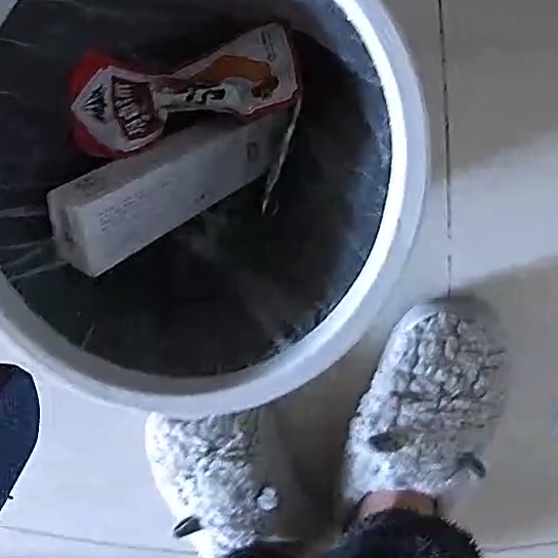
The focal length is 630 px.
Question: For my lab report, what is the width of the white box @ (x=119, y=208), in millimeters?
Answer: 54

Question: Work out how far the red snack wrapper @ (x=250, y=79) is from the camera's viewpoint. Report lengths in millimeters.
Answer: 427

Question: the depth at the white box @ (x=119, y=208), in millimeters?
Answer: 358

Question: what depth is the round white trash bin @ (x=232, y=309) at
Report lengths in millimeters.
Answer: 376

